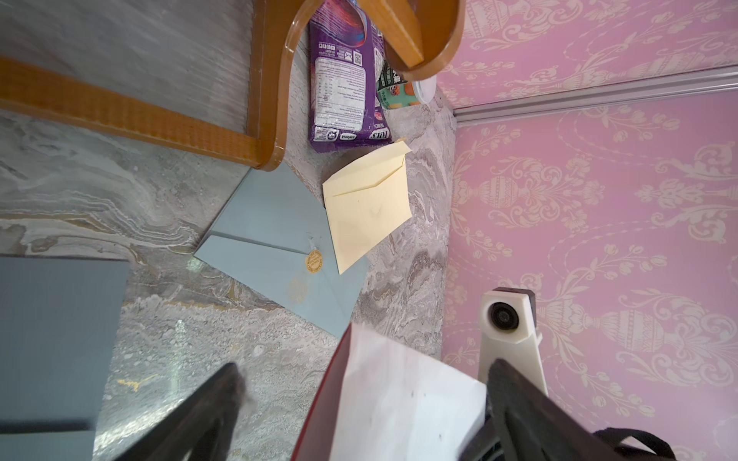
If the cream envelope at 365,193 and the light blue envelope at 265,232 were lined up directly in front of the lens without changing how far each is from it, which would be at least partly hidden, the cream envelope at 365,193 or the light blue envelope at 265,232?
the cream envelope
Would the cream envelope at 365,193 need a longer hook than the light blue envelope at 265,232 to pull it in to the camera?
yes
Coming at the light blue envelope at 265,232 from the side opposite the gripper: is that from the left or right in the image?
left
